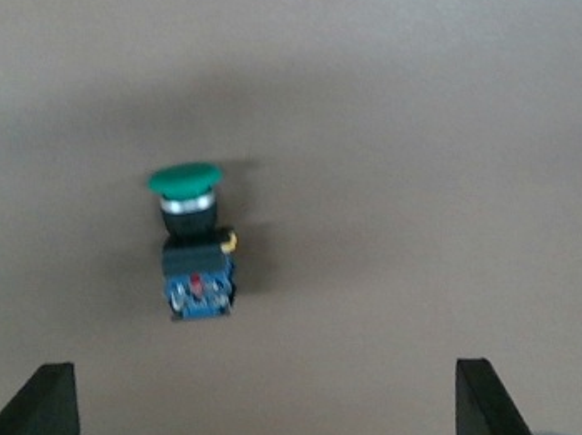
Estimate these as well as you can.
1. Can you tell how far the button @ (192, 244) is from the camera?
Options: 574 mm | 121 mm | 341 mm | 203 mm
341 mm
2. Could you work out how far sideways the hand needs to shift to line up with the button @ (192, 244)?
Options: 49 mm to the right | 49 mm to the left
49 mm to the left
